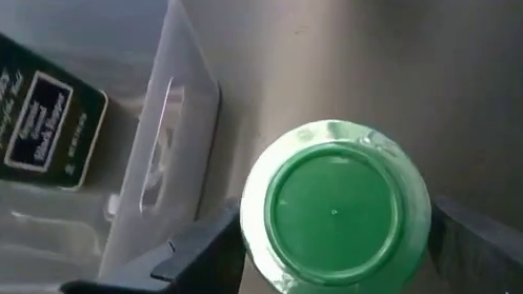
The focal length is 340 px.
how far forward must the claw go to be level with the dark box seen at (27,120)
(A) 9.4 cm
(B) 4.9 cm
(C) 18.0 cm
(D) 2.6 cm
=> (B)
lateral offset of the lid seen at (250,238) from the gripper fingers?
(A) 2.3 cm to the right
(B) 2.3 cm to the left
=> (B)
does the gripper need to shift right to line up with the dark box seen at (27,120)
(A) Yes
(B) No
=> (B)
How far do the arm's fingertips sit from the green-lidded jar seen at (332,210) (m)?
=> 0.028 m
